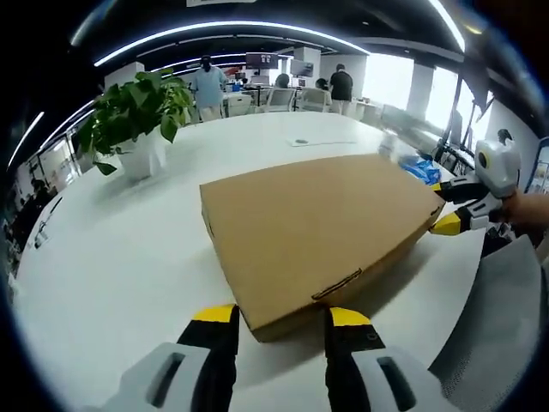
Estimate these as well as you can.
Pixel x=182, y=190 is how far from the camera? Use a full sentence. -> The camera's distance to pixel x=182, y=190 comes out to 13.1 inches.
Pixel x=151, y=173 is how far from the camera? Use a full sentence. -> The camera's distance to pixel x=151, y=173 comes out to 15.1 inches.
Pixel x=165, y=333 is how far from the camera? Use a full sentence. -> The camera's distance to pixel x=165, y=333 comes out to 5.6 inches.
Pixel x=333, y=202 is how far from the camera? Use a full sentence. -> The camera's distance to pixel x=333, y=202 comes out to 6.3 inches.
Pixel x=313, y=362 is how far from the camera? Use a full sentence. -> The camera's distance to pixel x=313, y=362 comes out to 5.4 inches.
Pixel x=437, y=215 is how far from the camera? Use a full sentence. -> The camera's distance to pixel x=437, y=215 comes out to 7.2 inches.
